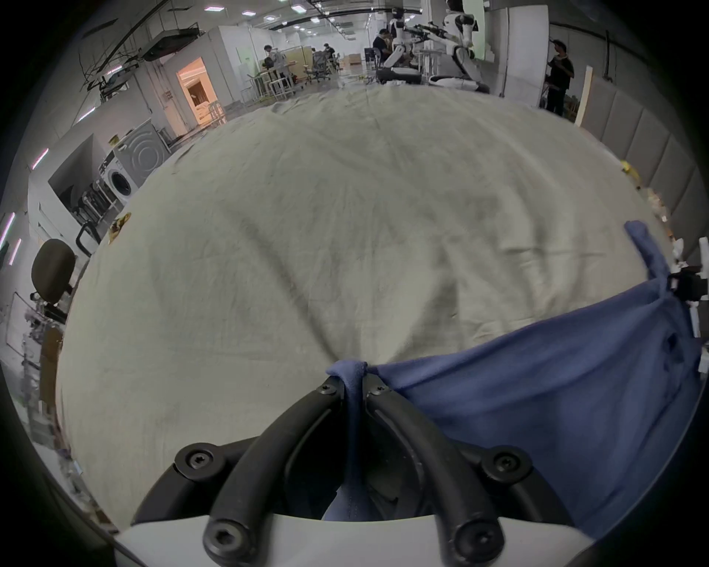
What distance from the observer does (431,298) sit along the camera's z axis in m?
0.105

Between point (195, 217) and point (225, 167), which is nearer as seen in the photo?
point (195, 217)

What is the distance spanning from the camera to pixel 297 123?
283 millimetres

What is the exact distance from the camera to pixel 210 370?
0.325ft

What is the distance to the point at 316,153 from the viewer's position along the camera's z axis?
0.200m

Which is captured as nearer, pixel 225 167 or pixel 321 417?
pixel 321 417

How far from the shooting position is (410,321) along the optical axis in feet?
0.330

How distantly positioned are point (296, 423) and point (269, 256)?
0.342ft

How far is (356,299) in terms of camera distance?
0.361ft

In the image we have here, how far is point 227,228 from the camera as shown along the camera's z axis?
0.515 feet

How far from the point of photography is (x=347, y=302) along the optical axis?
0.361ft

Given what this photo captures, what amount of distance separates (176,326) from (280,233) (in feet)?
0.349

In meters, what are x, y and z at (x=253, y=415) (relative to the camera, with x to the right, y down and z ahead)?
(-0.052, 0.067, 0.085)

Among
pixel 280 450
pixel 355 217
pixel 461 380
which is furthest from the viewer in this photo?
pixel 355 217

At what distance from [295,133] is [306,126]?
0.032m

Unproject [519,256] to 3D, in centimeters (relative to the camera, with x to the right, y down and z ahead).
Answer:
(10.8, -1.8, 11.1)

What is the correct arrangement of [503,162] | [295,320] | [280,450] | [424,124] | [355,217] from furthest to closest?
[424,124] → [503,162] → [355,217] → [295,320] → [280,450]

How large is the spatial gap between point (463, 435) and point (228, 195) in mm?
274

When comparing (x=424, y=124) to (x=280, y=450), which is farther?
(x=424, y=124)

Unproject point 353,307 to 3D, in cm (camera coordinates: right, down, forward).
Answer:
(0.0, 1.2, 10.8)

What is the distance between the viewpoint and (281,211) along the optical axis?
0.155m

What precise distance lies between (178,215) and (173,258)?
0.088 m

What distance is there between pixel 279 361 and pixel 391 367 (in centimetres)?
5.6
